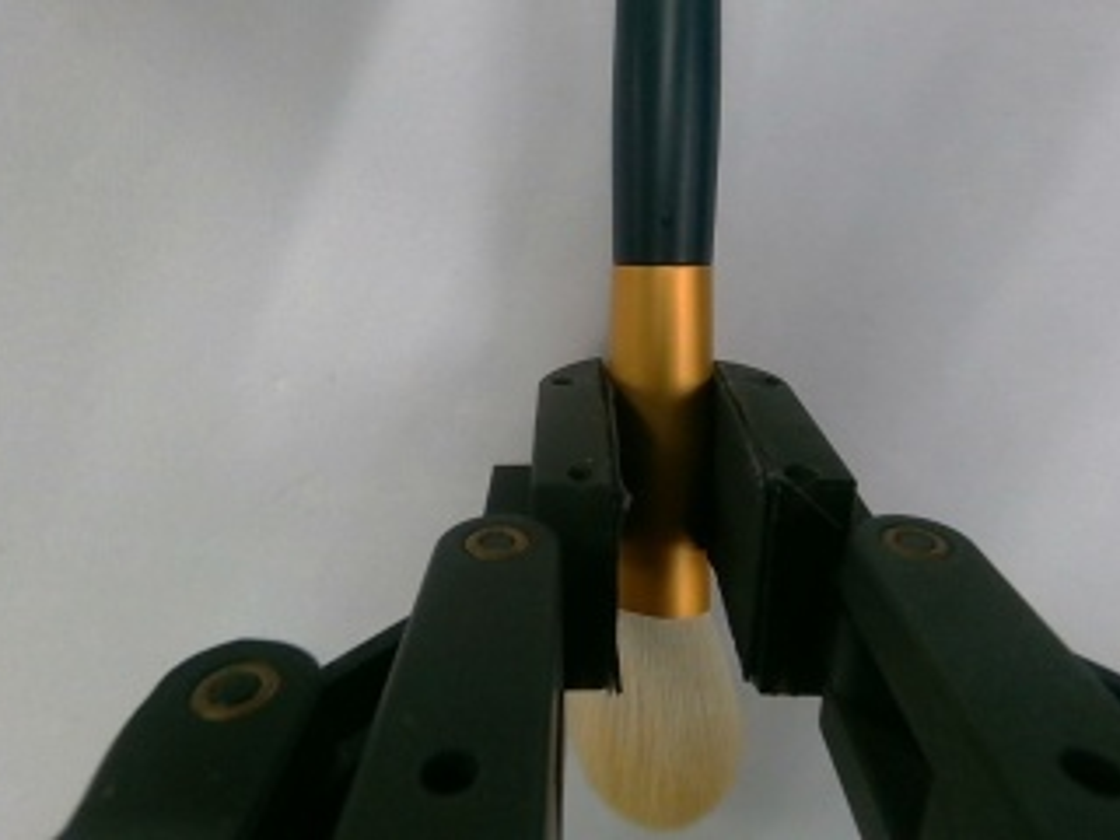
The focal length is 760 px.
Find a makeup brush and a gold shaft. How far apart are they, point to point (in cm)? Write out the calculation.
Makeup brush: pixel (656, 733), depth ≈ 9.1 cm
Gold shaft: pixel (659, 355), depth ≈ 8.4 cm
Difference across the image ≈ 4.5 cm
Depth difference = 9.1 − 8.4 = 0.7 cm
Distance = √(difference across the image² + depth difference²) = √(4.5² + 0.7²) = 4.6 cm
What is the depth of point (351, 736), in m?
0.065
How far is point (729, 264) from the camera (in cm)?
11.7
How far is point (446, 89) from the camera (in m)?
0.109
